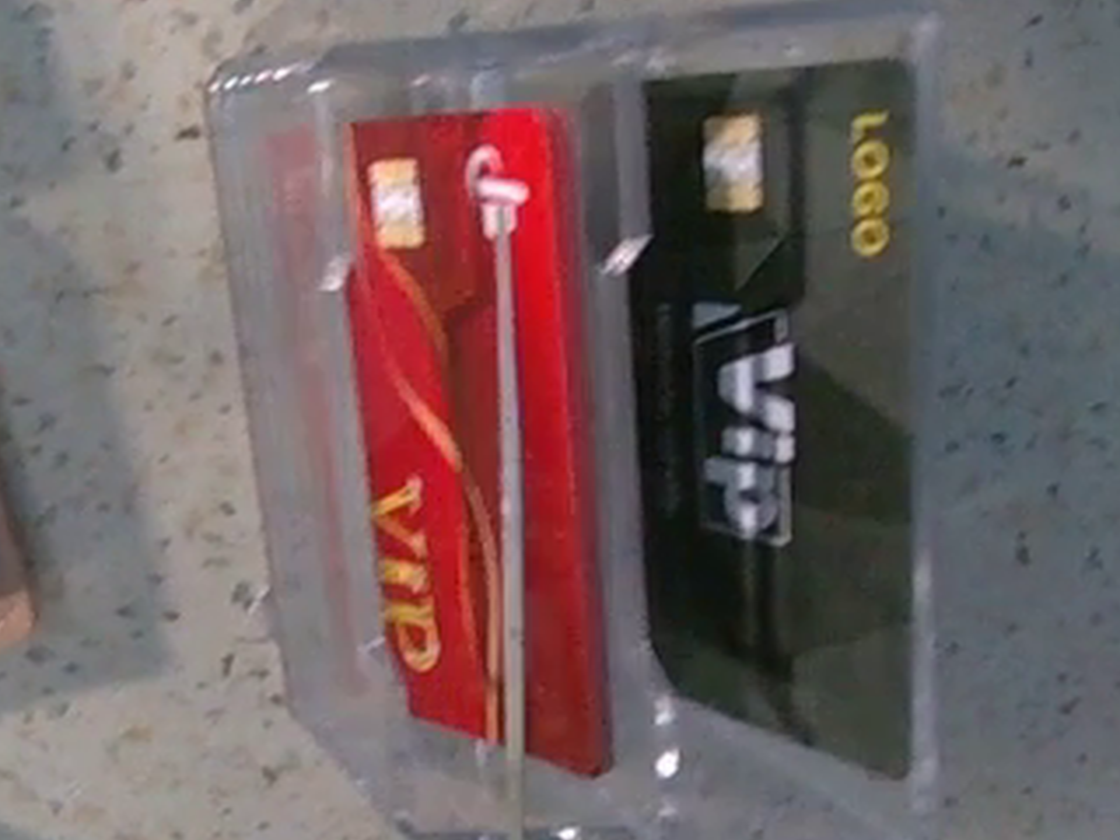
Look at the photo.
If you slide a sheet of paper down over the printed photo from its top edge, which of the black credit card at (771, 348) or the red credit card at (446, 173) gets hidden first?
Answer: the red credit card
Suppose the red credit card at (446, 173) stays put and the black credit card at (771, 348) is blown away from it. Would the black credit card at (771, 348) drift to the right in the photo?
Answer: yes
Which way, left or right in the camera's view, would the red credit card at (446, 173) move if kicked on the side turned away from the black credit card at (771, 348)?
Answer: right
